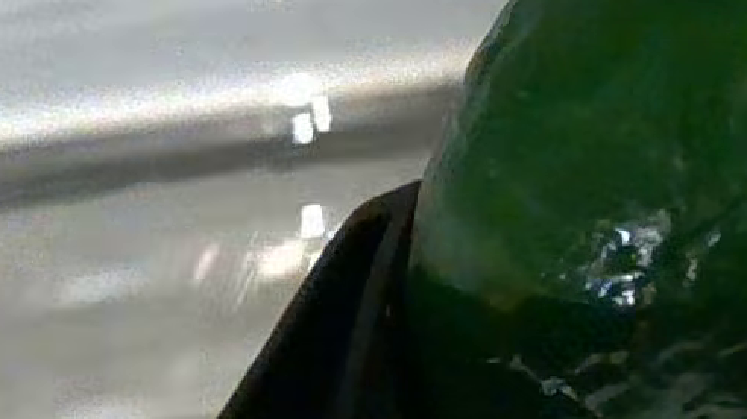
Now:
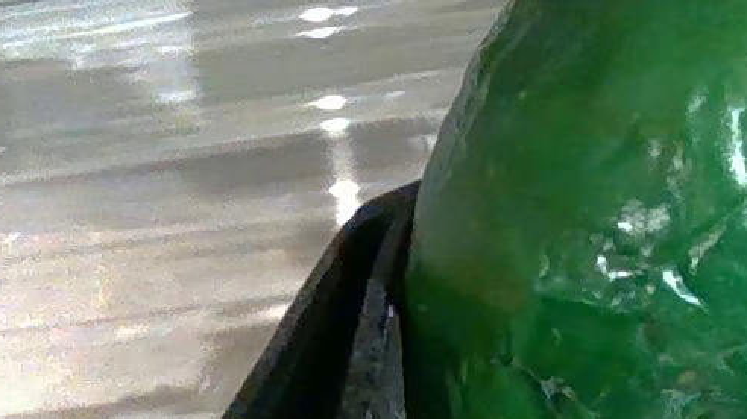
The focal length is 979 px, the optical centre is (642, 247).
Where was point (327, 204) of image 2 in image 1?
out of view
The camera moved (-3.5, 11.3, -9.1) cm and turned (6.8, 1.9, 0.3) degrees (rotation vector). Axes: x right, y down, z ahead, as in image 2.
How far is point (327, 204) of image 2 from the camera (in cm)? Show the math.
Match in image 1: out of view, so can't triangulate
Depth by eye ≈ 26.3 cm
